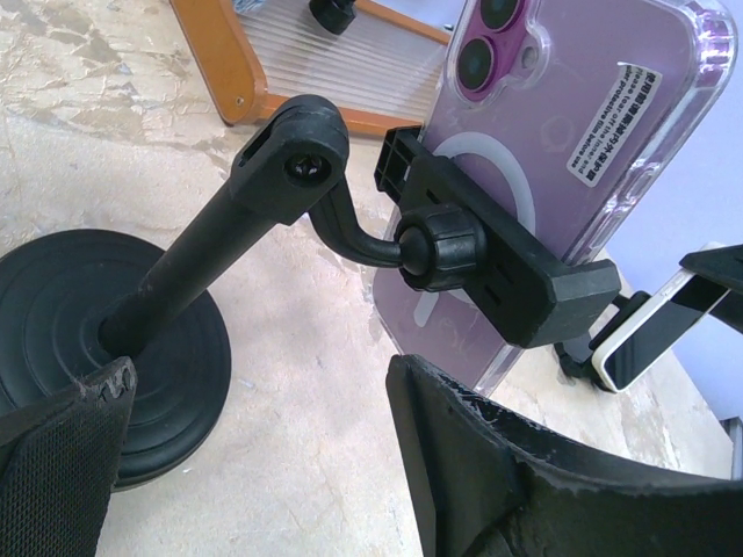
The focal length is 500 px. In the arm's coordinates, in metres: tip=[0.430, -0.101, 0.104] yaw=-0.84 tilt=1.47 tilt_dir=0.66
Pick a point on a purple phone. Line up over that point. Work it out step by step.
Purple phone: pixel (582, 80)
Spot straight below the gripper: (169, 438)
Offset right in the picture ≈ 0.025 m
Offset up in the picture ≈ 0.042 m
Picture right, in the arm's axes = (cos(yaw), sin(yaw)) = (cos(-0.84), sin(-0.84)) = (0.667, -0.745)
Picture up, in the arm's axes = (-sin(yaw), cos(yaw)) = (0.745, 0.667)
Move = offset right * picture right + offset up * picture up = 0.025 * (0.667, -0.745) + 0.042 * (0.745, 0.667) = (0.048, 0.009) m
Goal = tip + move = (0.430, -0.101) + (0.048, 0.009) = (0.478, -0.092) m
Length of the move = sqrt(0.048^2 + 0.009^2) = 0.049 m
Lined up before the move (within 0.02 m)? 0.049 >= 0.02, so no
